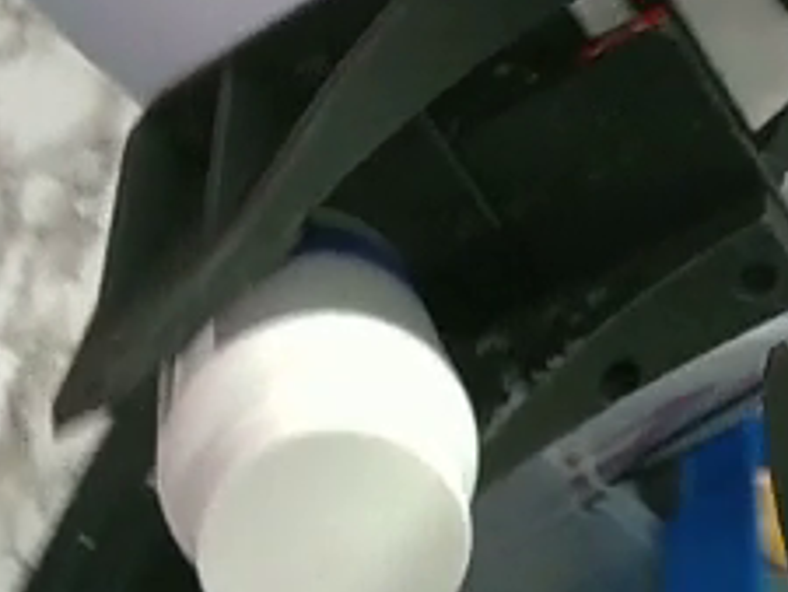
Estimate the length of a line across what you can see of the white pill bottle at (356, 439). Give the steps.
True size ≈ 4.8 cm
Endpoints: (172, 532), (460, 388)
Apparent size = √((460 − 172)² + (532 − 388)²) = 322 px
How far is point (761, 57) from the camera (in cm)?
26.7
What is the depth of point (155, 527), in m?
0.65
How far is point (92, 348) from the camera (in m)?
0.23
